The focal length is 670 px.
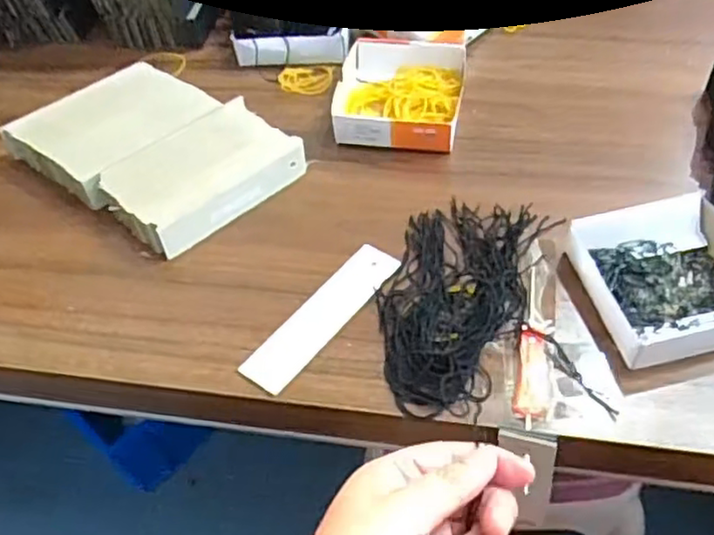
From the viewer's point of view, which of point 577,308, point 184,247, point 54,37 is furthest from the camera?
point 54,37

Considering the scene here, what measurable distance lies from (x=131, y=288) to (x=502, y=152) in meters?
0.304

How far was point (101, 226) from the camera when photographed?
0.519m

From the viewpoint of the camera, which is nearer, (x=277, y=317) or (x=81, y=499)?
(x=277, y=317)

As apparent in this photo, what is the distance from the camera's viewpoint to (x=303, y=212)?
1.657 feet

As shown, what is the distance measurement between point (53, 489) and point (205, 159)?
85.0 centimetres

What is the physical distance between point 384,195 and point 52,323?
9.78 inches

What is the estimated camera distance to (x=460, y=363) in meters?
0.396

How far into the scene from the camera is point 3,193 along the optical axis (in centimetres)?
55.2

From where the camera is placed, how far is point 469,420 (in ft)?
1.238

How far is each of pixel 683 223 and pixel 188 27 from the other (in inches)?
18.81

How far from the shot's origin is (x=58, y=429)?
114.9 centimetres

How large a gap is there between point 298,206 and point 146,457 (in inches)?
31.08

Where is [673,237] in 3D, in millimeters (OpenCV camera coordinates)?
(219, -21, 447)

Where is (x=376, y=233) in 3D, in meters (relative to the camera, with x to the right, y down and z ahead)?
(0.014, -0.024, 0.486)

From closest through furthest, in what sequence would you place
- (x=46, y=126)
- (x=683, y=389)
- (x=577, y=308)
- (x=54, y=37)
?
(x=683, y=389) < (x=577, y=308) < (x=46, y=126) < (x=54, y=37)

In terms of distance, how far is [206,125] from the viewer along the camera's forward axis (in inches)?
21.05

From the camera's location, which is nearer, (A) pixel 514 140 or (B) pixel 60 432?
(A) pixel 514 140

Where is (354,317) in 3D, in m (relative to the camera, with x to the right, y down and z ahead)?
(-0.001, 0.033, 0.435)

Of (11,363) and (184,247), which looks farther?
(184,247)

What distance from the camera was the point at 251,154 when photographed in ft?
1.677

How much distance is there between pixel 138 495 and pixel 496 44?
914mm

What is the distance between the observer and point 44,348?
17.61 inches
